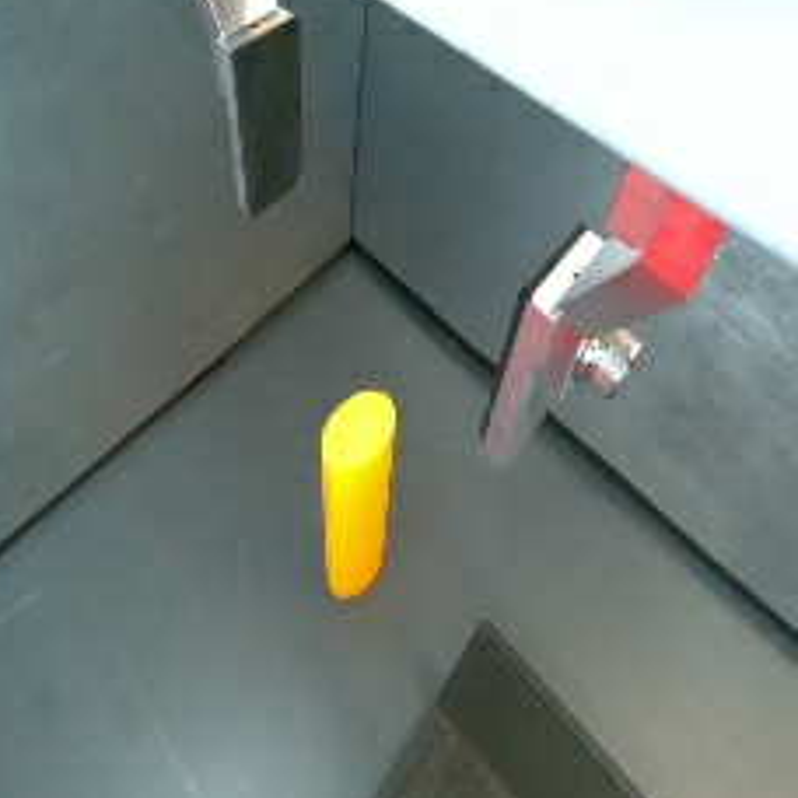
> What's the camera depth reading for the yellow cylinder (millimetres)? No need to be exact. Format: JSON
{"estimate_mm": 220}
